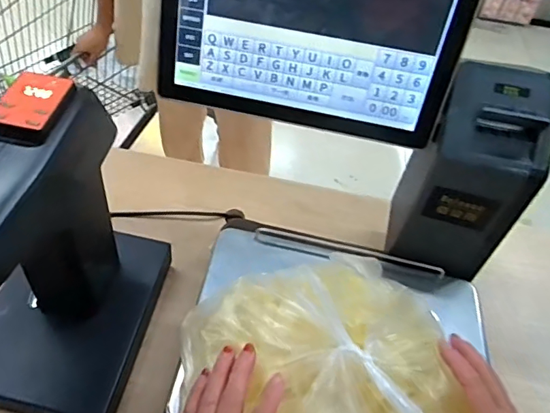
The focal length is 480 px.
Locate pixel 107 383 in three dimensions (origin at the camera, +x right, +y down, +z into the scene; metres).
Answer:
(-0.202, 0.206, 0.606)

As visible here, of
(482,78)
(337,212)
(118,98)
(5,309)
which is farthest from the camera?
(118,98)

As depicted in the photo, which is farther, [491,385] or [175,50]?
[175,50]

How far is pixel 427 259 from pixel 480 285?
147mm

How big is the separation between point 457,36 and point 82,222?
468 mm

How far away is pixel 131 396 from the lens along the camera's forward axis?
64.3 centimetres

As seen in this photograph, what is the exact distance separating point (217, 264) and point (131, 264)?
4.94 inches

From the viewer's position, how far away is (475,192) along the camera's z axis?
0.595 m

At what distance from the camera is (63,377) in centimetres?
59.7

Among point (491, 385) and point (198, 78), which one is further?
point (198, 78)

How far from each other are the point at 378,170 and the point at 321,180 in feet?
0.977

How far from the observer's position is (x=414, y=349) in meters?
0.485

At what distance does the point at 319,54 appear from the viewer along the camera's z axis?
1.817ft

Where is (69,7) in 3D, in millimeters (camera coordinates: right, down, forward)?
(-711, -691, 1538)

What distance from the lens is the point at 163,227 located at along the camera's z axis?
789 millimetres

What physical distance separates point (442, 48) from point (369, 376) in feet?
1.166

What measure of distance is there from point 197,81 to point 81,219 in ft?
0.714

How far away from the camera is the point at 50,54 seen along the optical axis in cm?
152.9

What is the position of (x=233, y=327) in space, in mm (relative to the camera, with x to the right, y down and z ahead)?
(-40, 110, 477)

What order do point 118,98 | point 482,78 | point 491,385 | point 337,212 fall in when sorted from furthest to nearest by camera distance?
point 118,98, point 337,212, point 482,78, point 491,385

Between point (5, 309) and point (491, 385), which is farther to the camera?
point (5, 309)

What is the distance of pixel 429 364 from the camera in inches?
18.75

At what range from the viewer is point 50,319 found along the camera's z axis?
626 mm
